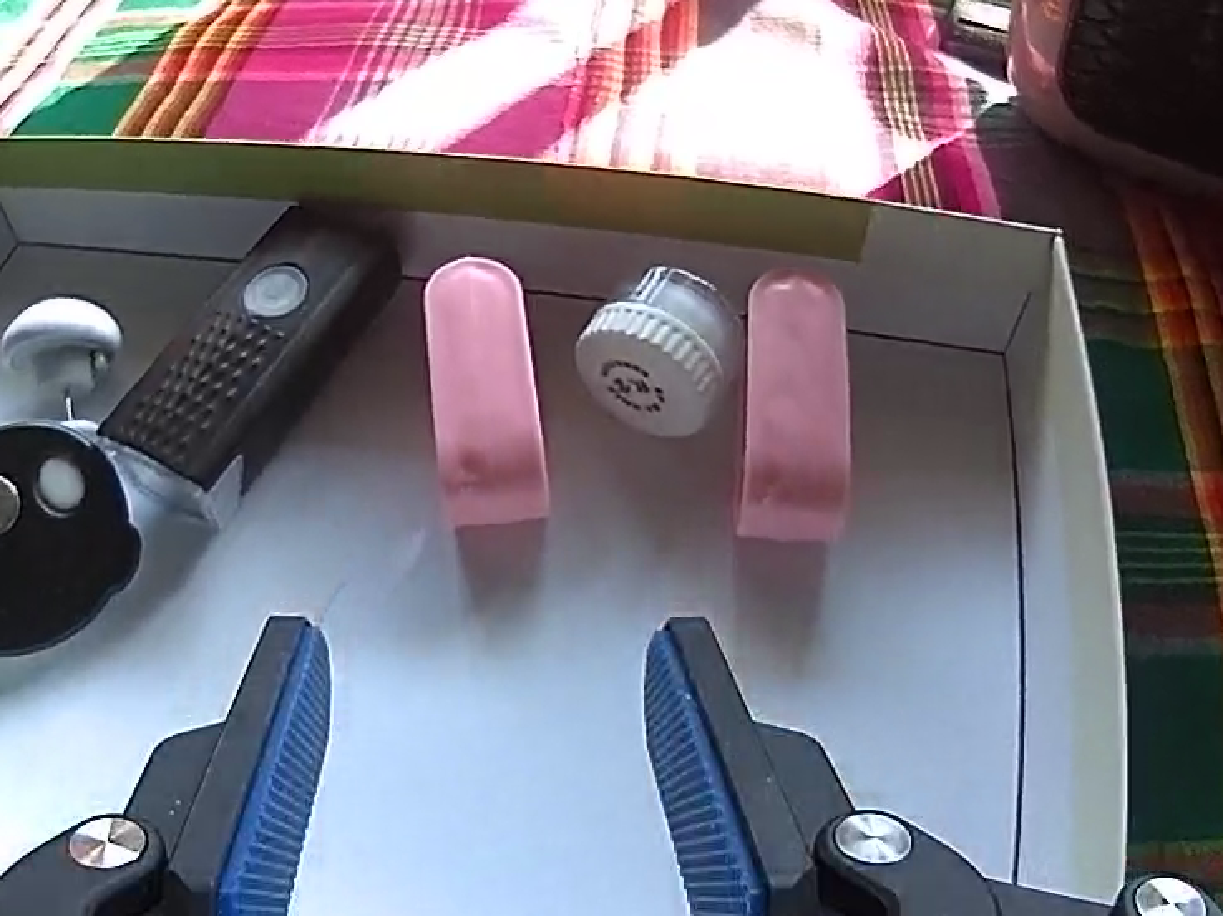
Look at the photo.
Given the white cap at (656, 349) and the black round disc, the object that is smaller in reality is the white cap.
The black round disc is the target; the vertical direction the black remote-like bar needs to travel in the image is down.
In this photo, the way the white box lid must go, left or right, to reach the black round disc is left.
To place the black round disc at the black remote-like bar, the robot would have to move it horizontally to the right in the image.
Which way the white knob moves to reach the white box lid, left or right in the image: right.
